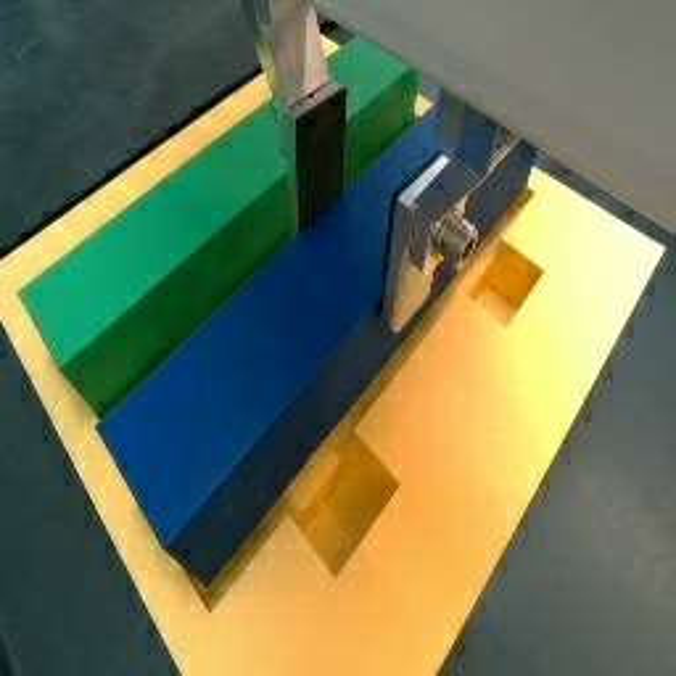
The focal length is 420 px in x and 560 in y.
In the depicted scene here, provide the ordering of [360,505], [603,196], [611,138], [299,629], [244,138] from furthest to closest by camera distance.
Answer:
[603,196] → [244,138] → [360,505] → [299,629] → [611,138]

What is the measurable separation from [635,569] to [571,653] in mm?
43

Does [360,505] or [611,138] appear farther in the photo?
[360,505]

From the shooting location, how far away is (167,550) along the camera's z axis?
10.2 centimetres

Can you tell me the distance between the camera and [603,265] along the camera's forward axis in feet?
0.609

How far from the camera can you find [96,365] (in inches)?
5.95

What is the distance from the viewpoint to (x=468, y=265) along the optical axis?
0.644 ft

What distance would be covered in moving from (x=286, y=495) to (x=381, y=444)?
3.7cm

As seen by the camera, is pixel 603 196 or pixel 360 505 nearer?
pixel 360 505

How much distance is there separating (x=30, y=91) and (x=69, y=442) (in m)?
0.220

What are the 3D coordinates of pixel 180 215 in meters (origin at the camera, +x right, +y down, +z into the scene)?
(-0.062, -0.039, 0.171)

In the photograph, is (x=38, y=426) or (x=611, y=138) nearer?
(x=611, y=138)

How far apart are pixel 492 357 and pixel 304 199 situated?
0.290 feet

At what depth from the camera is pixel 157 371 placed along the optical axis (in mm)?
123

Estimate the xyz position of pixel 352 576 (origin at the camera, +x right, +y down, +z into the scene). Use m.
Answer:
(0.007, 0.057, 0.133)

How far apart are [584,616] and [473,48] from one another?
0.607ft

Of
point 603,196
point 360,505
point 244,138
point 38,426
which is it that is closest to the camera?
point 360,505

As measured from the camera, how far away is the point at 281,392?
0.118m

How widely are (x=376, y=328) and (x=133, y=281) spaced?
0.092 meters

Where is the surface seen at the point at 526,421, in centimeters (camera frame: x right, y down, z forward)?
(7.4, 2.3, 15.4)

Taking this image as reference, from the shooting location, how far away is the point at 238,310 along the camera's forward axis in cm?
13.2

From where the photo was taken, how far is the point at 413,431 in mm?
155

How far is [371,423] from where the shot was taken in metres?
0.157
